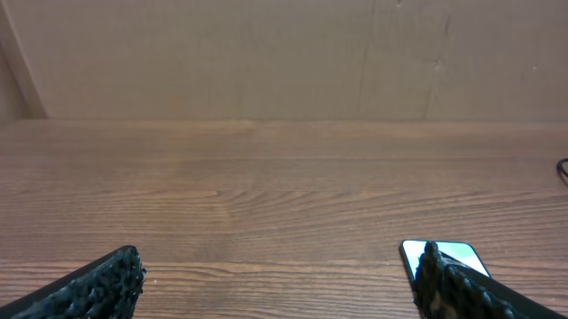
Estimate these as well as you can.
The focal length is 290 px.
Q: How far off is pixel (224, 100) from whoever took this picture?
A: The depth is 59.6 centimetres.
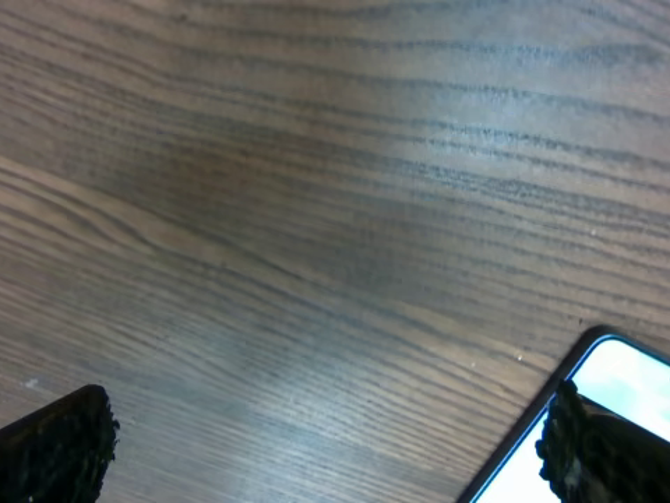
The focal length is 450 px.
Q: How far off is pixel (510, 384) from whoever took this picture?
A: The depth is 19.3 centimetres.
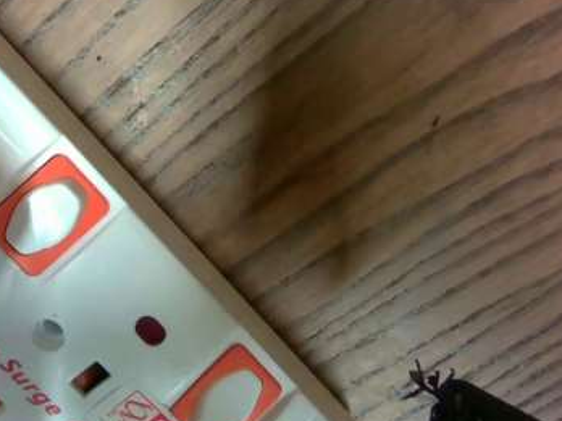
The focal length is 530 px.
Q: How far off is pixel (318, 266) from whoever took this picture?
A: The depth is 13.0 centimetres.
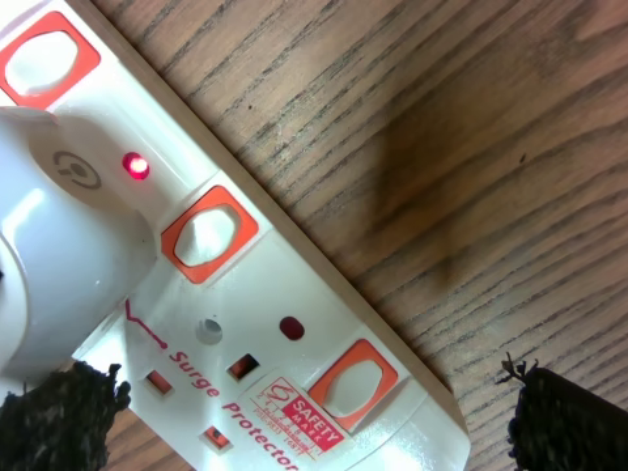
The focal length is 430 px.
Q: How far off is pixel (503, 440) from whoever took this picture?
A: The depth is 13.8 centimetres.
